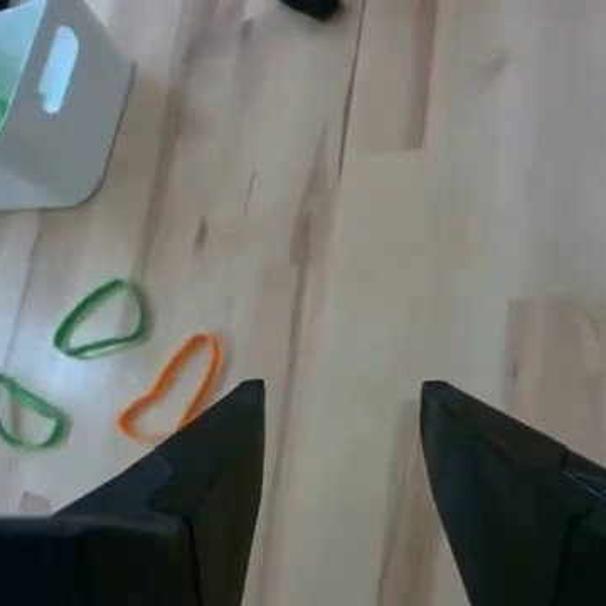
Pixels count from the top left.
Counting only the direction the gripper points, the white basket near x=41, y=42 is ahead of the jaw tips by 25.4 centimetres.
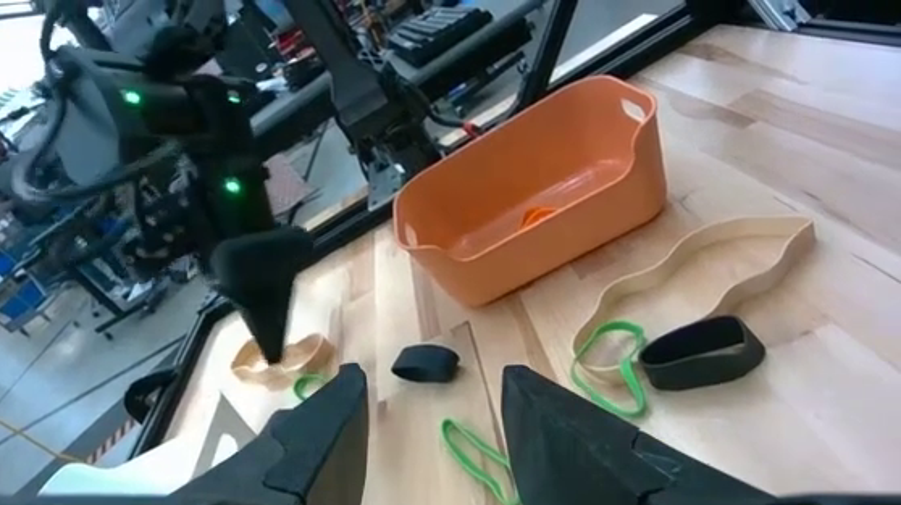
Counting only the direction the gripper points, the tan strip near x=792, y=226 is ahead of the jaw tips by 20.1 centimetres.
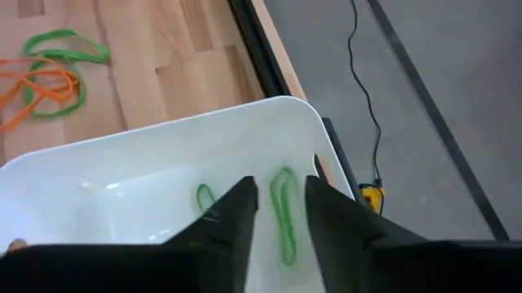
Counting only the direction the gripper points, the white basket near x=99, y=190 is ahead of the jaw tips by 9.1 centimetres.
